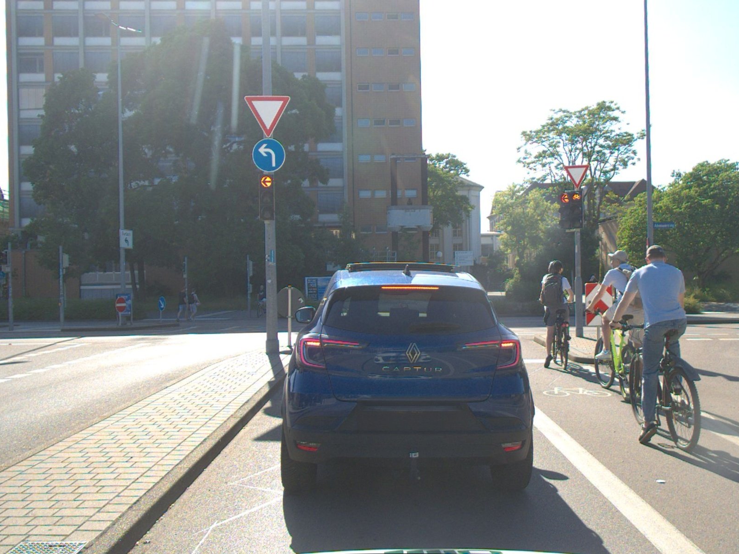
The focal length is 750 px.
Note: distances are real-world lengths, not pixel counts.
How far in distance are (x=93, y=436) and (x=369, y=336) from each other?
10.6 ft

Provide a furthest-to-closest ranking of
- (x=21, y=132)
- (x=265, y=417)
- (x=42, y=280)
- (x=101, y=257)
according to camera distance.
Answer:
(x=21, y=132), (x=42, y=280), (x=101, y=257), (x=265, y=417)

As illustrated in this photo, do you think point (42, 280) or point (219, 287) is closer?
point (219, 287)

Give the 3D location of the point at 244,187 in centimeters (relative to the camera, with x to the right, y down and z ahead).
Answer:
(-863, -588, 5202)

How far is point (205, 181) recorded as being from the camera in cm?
5052

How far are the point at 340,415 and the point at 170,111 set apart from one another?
4848cm

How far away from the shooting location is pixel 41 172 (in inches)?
2032

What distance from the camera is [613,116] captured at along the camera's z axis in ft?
220

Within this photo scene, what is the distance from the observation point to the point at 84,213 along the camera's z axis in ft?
173

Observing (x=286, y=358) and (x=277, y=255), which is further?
(x=277, y=255)

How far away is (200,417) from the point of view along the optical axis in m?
7.54

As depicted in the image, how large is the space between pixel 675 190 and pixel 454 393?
42.9m

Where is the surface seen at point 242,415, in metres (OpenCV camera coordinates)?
(-1.29, 1.34, 7.64)

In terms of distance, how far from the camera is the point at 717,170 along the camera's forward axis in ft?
143

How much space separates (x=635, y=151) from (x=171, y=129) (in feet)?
142

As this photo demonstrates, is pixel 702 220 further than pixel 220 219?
No

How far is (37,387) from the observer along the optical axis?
11180mm

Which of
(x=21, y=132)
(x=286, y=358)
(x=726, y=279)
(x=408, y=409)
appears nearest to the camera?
(x=408, y=409)

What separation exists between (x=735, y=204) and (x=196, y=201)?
34.1 meters

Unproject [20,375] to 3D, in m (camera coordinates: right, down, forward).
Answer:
(-6.01, 1.61, 13.16)

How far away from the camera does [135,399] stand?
939 centimetres

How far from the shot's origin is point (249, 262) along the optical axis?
175ft

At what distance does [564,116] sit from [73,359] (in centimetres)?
5733
